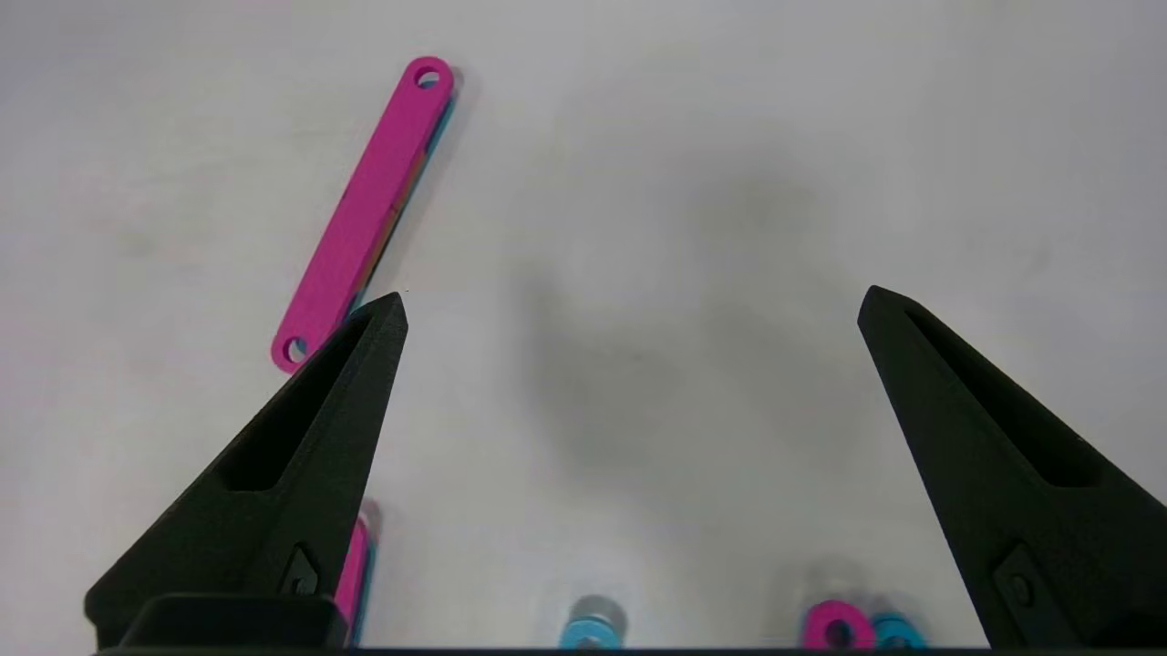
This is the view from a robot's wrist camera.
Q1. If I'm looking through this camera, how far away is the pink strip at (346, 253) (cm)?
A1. 21.4

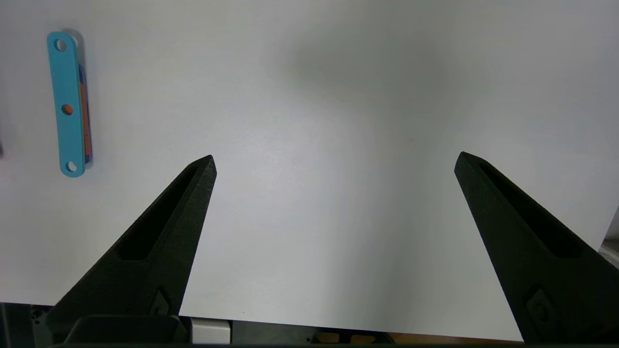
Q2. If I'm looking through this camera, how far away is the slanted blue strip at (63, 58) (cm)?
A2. 24.6

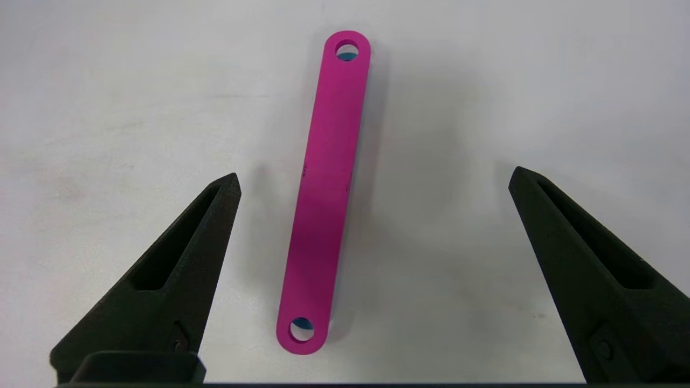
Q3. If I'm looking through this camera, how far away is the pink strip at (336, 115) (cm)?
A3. 14.1

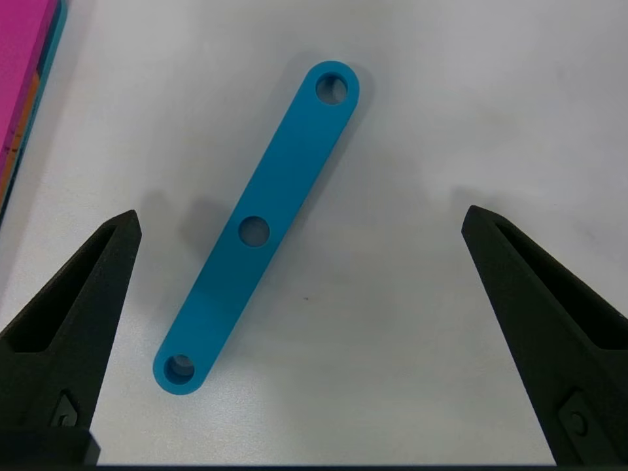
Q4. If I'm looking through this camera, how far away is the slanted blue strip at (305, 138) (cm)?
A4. 13.4

